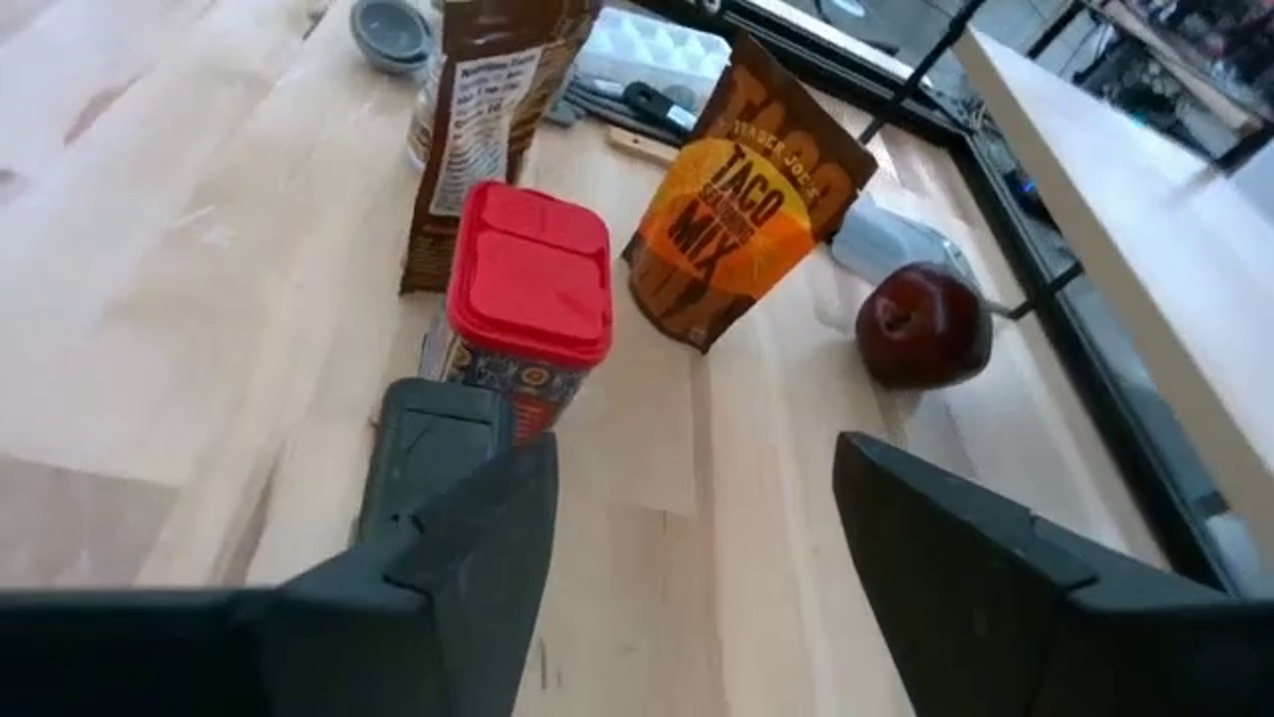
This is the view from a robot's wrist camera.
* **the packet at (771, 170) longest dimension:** 4.8 in
